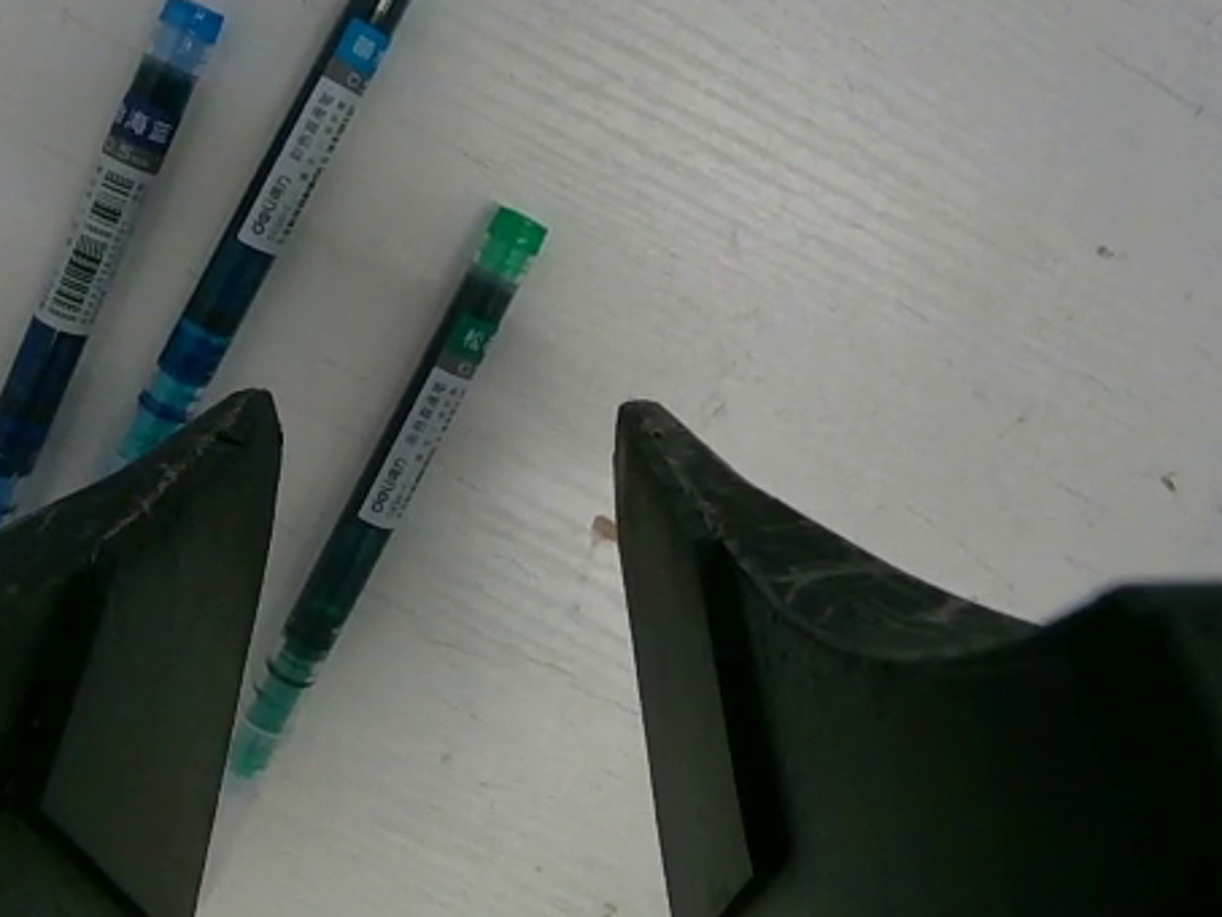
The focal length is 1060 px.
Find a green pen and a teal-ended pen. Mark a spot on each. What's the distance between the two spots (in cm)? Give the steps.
Green pen: at (424, 416), depth ~ 18.3 cm
Teal-ended pen: at (298, 173), depth ~ 17.2 cm
Gap across the image ~ 4.5 cm
Depth gap = 18.3 - 17.2 = 1.1 cm
Distance = sqrt(gap across the image**2 + depth gap**2) = sqrt(4.5**2 + 1.1**2) = 4.6 cm
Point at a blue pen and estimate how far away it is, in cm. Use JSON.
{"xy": [101, 249], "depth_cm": 17.2}
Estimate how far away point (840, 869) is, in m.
0.061
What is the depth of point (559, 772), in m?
0.202
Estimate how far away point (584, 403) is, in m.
0.189
